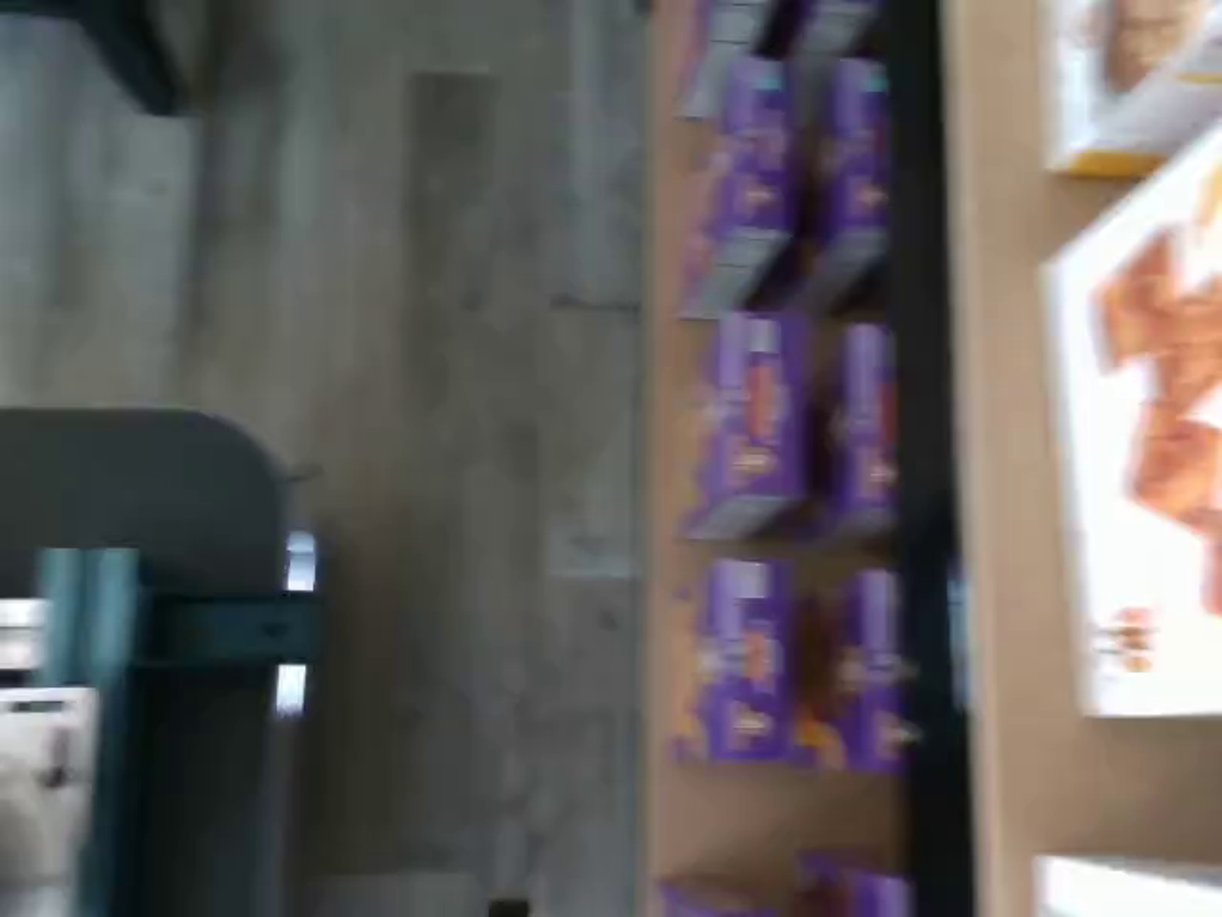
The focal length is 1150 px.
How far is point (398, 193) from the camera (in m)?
1.106
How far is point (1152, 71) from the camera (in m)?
0.317
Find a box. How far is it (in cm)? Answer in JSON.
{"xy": [1135, 285], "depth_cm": 31.2}
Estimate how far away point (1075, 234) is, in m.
0.366
